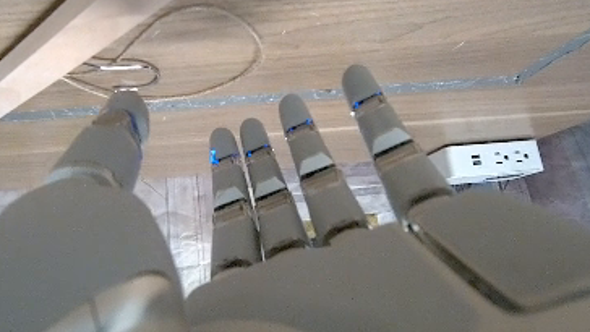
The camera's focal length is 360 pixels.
Which of the two, pixel column 522, row 106 or pixel column 57, row 146, is further from the camera? -> Pixel column 522, row 106
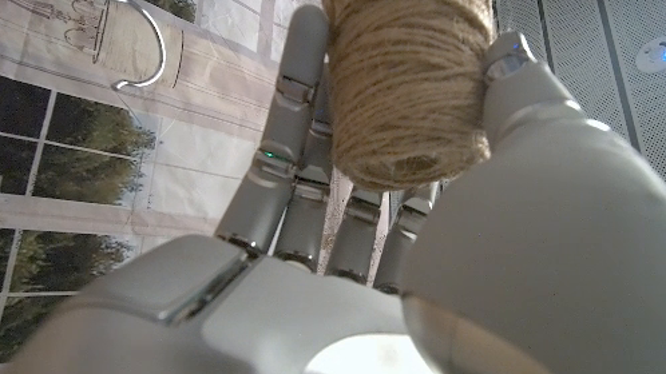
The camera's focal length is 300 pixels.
Which of the two, pixel column 43, row 34 or pixel column 543, row 91, is further from the camera? -> Pixel column 43, row 34
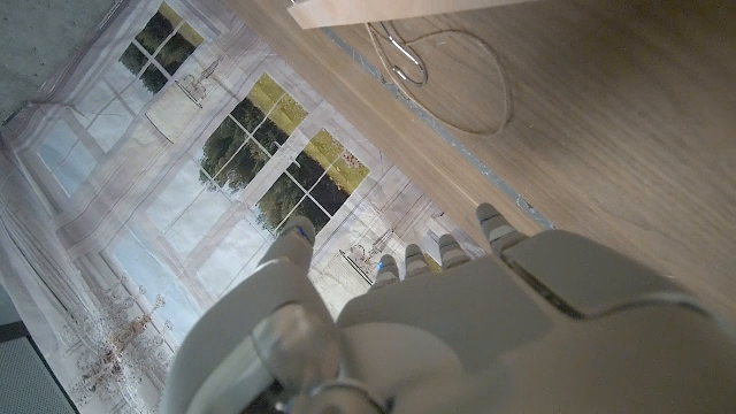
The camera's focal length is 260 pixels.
Which of the two, pixel column 370, row 255 or pixel column 505, row 116, is further from the camera? -> Pixel column 370, row 255
